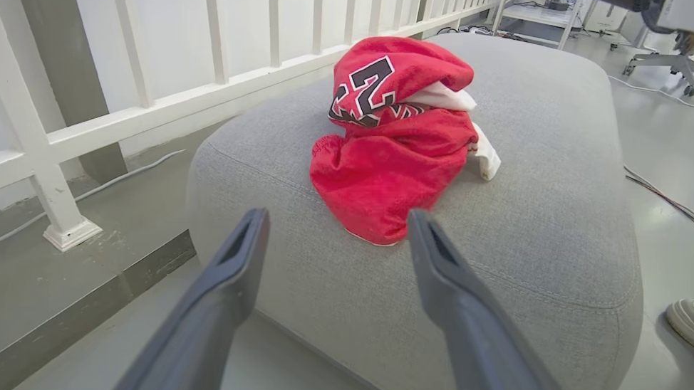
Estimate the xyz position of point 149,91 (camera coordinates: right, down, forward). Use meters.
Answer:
(-0.367, -0.195, 0.621)

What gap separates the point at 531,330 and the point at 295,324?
0.270 m

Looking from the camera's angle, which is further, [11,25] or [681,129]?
[681,129]

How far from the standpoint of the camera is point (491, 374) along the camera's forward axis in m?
0.064

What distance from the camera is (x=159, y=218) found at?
25.82 inches

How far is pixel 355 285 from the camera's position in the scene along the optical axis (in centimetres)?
35.4

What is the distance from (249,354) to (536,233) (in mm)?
445

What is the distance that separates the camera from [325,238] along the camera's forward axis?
0.358 meters

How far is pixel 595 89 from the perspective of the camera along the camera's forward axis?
721mm

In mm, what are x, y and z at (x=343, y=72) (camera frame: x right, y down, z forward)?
(-3, -127, 358)

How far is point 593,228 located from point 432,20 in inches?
69.55

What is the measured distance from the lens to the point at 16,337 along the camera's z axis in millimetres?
426

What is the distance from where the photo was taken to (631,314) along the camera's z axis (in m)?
0.303

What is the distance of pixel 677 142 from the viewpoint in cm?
159.0

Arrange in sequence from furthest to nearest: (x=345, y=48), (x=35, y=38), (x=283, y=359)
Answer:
(x=345, y=48) > (x=35, y=38) > (x=283, y=359)

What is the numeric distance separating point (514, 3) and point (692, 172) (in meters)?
1.838

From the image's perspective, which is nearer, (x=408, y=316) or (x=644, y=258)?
(x=408, y=316)
